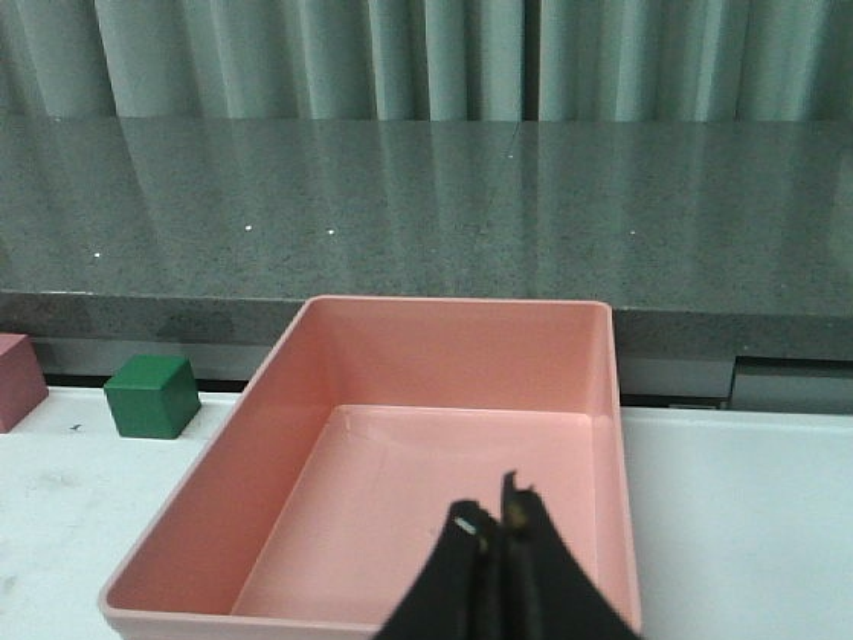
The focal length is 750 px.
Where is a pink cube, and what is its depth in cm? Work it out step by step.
Location: (25, 374)
Edges: (24, 335), (24, 416)
Size in the image = 416 - 335 = 81 px
Physical size: about 6.9 cm
Depth = focal length * physical size / size in the image = 750 * 6.9 / 81 = 63.9 cm
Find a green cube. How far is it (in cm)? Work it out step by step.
Location: (154, 400)
Edges: (151, 356), (151, 437)
Size in the image = 437 - 356 = 81 px
Physical size: about 6.6 cm
Depth = focal length * physical size / size in the image = 750 * 6.6 / 81 = 61.1 cm
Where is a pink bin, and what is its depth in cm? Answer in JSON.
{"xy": [391, 408], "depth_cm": 63.4}
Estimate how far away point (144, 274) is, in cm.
66.2
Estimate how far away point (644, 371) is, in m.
0.632
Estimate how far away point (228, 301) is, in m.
0.619
